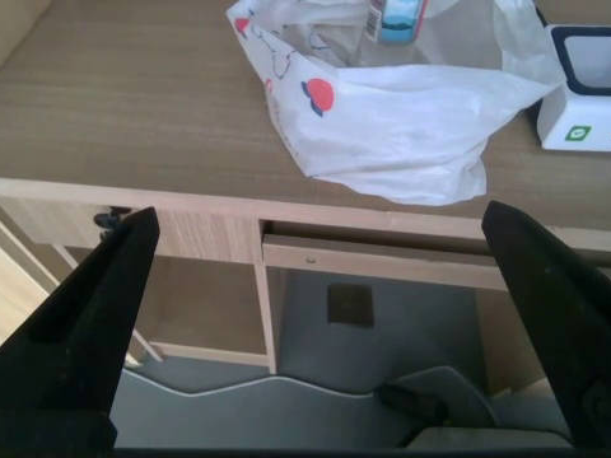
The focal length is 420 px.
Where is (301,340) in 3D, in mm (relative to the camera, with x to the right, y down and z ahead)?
(-12, 275, 1030)

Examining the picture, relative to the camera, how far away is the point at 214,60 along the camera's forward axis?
494 mm

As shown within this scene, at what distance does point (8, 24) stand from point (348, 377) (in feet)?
2.94

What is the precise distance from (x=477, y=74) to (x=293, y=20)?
0.790 ft

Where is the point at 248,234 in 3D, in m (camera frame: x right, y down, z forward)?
(-0.062, 0.007, 0.455)

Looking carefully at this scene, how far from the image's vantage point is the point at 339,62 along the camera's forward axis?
0.47 meters

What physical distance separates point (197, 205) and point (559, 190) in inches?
13.17

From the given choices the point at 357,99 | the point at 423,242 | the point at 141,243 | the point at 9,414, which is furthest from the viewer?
the point at 423,242

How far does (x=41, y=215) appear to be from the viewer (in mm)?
457

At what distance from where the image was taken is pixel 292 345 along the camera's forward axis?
1.02 metres

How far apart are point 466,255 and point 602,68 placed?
0.21 m

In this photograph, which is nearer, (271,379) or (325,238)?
(325,238)

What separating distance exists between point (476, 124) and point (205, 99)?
273mm

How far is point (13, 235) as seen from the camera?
20.38 inches

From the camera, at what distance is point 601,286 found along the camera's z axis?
0.09 metres

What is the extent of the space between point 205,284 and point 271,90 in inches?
27.37

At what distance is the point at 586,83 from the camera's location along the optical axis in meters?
0.40

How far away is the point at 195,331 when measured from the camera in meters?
0.92

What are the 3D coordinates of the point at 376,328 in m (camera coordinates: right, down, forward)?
(0.174, 0.251, 1.057)

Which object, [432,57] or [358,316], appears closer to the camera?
[432,57]

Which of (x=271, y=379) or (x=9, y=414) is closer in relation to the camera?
(x=9, y=414)

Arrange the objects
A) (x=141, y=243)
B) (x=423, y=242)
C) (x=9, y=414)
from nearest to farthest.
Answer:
(x=9, y=414) → (x=141, y=243) → (x=423, y=242)

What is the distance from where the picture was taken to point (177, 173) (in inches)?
15.39
